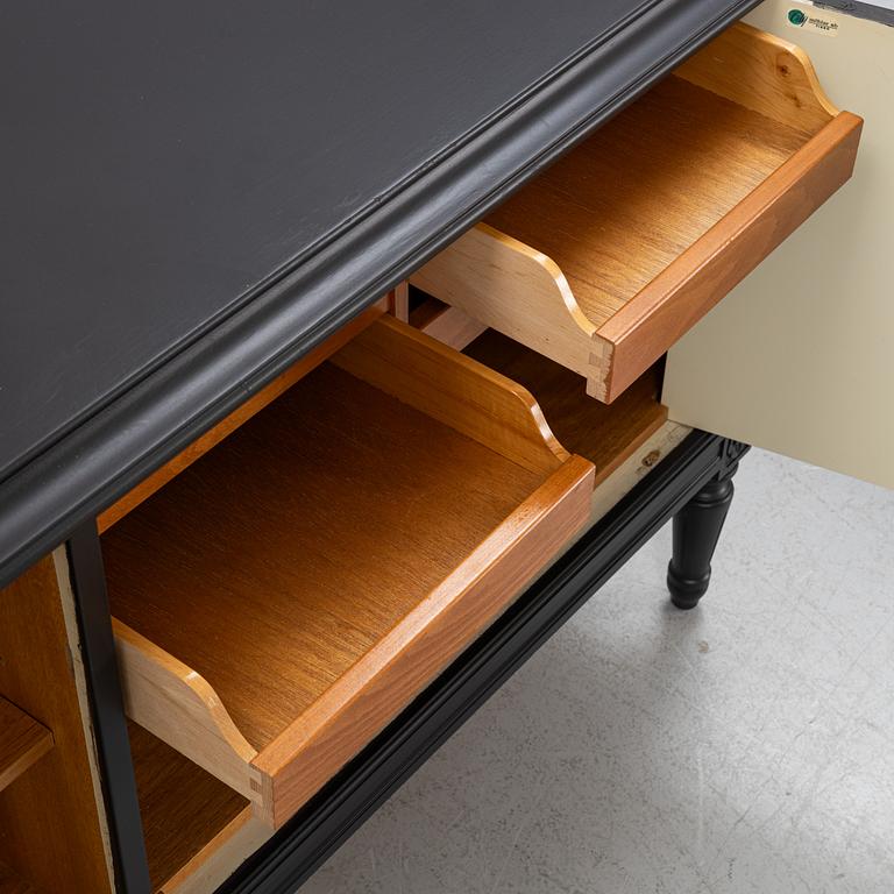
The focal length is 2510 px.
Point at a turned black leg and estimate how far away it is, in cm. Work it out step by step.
Location: (697, 540)
Edge pixels: (676, 607), (733, 463)
Span in the image = √((733 - 676)² + (607 - 463)²) = 155 px
Actual span ≈ 16.4 cm
Depth = focal length · actual span / span in the image = 2510 · 16.4 / 155 = 265.6 cm
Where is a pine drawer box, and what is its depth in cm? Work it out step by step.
Location: (655, 213)
Edge pixels: (488, 325), (820, 91)
Span in the image = √((820 - 488)² + (325 - 91)²) = 406 px
Actual span ≈ 33.0 cm
Depth = focal length · actual span / span in the image = 2510 · 33.0 / 406 = 204.0 cm
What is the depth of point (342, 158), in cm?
177.8
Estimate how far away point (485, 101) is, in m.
1.838
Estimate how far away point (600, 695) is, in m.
2.691
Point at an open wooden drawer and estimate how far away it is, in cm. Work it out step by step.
Location: (333, 559)
Edge pixels: (151, 730), (522, 388)
Span in the image = √((522 - 151)² + (730 - 388)²) = 505 px
Actual span ≈ 38.1 cm
Depth = focal length · actual span / span in the image = 2510 · 38.1 / 505 = 189.4 cm
